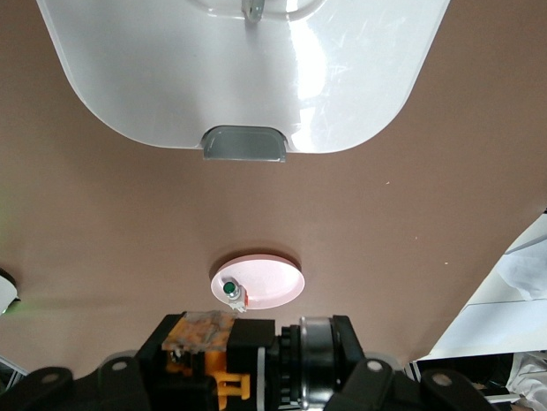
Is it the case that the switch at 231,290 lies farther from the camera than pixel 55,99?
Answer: Yes.
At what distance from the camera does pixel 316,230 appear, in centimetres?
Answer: Estimated at 58.7 centimetres.
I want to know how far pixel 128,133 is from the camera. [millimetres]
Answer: Roughly 251 millimetres.
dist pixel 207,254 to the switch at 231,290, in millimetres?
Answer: Straight line: 107 millimetres.
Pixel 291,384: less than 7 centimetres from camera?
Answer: No.
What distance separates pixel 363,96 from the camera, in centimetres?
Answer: The camera is 24.0 centimetres from pixel 363,96.
